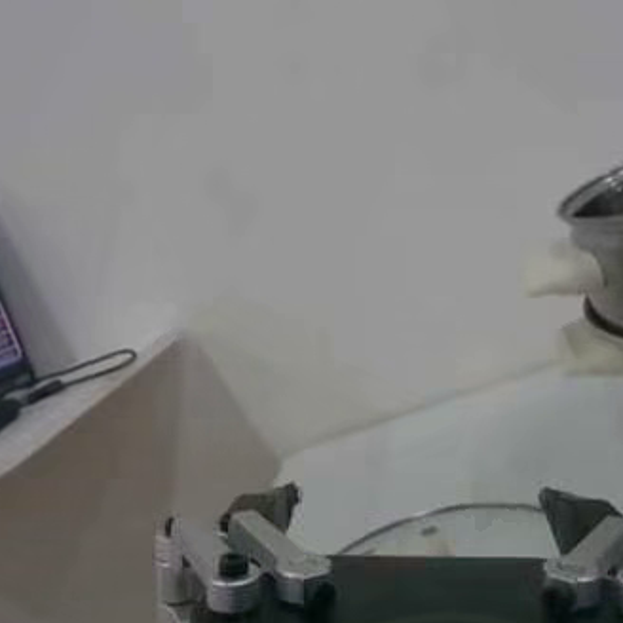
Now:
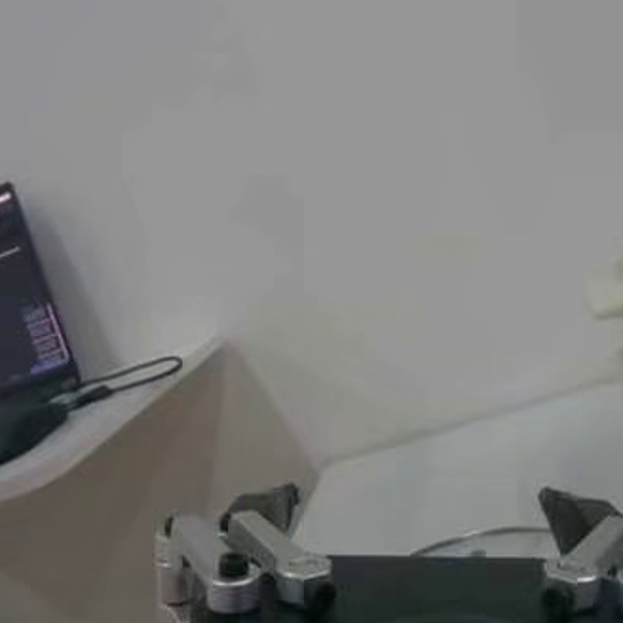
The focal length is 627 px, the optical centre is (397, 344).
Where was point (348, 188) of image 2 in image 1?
[299, 178]
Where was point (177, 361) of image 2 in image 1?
[131, 354]
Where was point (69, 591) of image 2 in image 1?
[32, 591]
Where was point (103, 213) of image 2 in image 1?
[52, 208]
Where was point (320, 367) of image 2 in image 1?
[277, 356]
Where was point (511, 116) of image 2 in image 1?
[457, 103]
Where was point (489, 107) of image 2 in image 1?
[434, 94]
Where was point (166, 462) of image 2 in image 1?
[126, 457]
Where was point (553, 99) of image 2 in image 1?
[497, 86]
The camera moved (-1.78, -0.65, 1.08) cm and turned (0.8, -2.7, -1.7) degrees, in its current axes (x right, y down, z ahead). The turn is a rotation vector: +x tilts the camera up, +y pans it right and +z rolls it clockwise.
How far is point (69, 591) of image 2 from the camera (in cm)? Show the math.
In image 1: (32, 591)
Lens distortion: small
Without the rotation = (32, 591) rotated by (-0.8, 2.7, 1.7) degrees = (62, 584)
Disparity in x = 62 − 69 = -7 px, too small to triangulate
Depth ≈ 94.0 cm
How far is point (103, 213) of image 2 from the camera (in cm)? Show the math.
In image 1: (52, 208)
Lens distortion: small
Without the rotation = (52, 208) rotated by (-0.8, 2.7, 1.7) degrees = (94, 211)
Disparity in x = 94 − 103 = -9 px, too small to triangulate
Depth ≈ 75.6 cm
